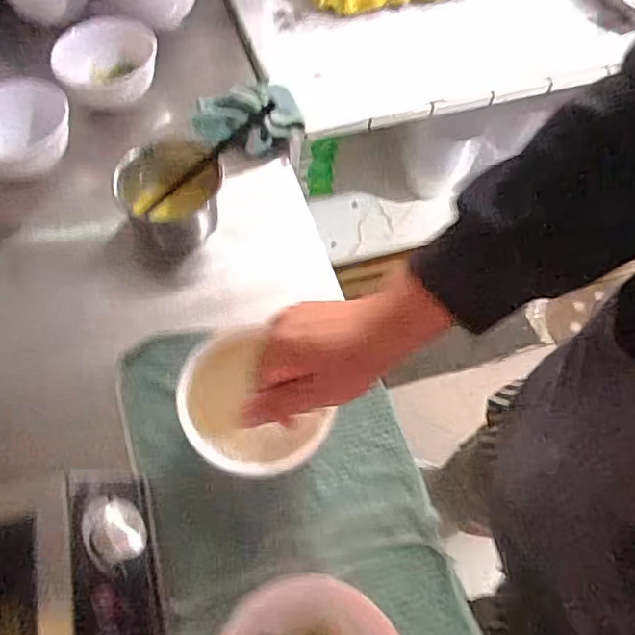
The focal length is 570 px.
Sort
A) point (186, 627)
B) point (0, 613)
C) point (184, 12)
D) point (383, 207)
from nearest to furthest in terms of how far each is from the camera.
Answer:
1. point (0, 613)
2. point (186, 627)
3. point (184, 12)
4. point (383, 207)

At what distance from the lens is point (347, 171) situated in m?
1.185

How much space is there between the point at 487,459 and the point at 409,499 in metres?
0.276

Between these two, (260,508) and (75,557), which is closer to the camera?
(75,557)

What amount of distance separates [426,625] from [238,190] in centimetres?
55.4

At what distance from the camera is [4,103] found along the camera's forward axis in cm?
71.1

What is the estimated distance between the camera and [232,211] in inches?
30.90

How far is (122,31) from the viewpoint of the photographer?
32.75 inches

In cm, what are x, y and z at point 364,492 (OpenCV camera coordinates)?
(4.3, 17.1, 56.9)

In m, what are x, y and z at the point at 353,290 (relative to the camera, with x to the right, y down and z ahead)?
(0.079, -0.065, 1.331)

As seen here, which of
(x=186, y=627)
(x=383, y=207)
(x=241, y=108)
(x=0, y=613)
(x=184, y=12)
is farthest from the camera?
(x=383, y=207)

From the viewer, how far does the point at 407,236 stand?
1.218m

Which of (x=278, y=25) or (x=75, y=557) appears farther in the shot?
(x=278, y=25)

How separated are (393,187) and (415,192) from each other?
0.161ft

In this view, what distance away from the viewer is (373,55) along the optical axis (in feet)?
3.499

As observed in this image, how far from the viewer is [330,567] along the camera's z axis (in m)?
0.530

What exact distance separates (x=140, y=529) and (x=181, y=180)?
0.449 m

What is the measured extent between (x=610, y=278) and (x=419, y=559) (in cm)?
30.3

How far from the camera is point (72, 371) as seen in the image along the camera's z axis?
766 mm

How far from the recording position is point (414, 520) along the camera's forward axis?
55.5 centimetres

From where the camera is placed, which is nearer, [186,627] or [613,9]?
[186,627]

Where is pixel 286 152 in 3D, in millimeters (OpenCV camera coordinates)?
(-46, -232, 787)

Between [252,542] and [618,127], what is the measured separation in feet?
1.449
